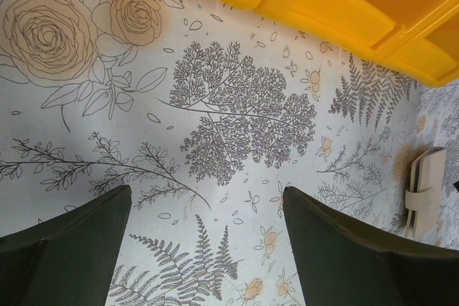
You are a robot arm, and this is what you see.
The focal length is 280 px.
fingertips—the yellow bin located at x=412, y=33 distance in inches? A rough figure will do. Answer in a sentence.
=> It's 7 inches.
